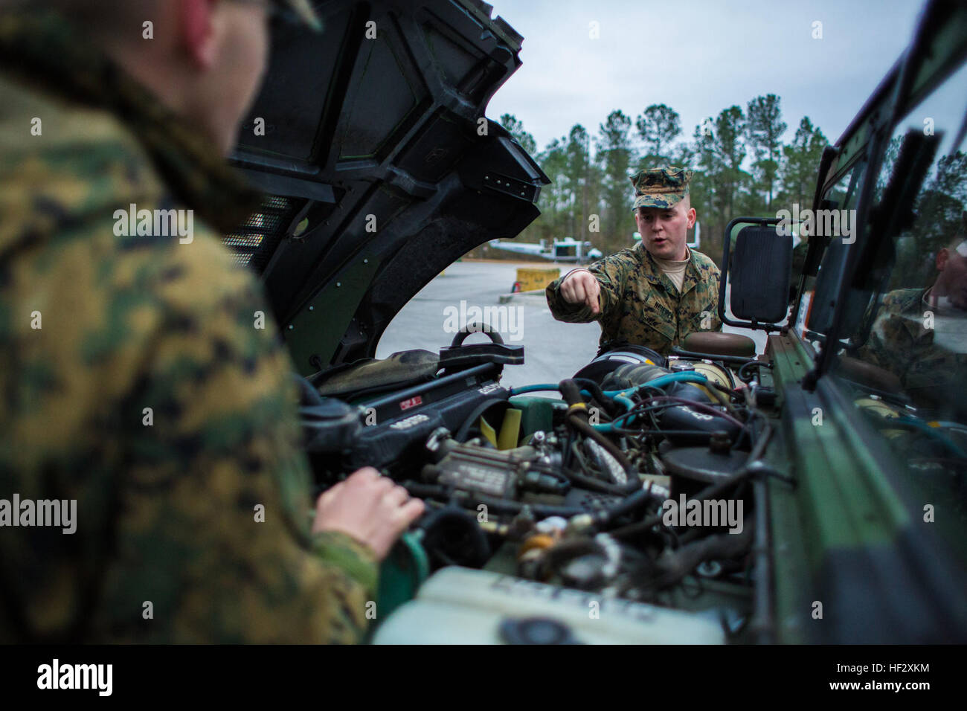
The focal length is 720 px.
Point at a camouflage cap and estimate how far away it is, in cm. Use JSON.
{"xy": [660, 187], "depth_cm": 256.4}
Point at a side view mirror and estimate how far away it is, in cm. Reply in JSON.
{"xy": [756, 274], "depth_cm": 167.8}
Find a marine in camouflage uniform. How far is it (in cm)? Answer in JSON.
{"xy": [647, 285], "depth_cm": 258.4}
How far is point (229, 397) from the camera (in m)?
0.712
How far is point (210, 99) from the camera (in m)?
0.777
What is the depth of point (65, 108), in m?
0.719
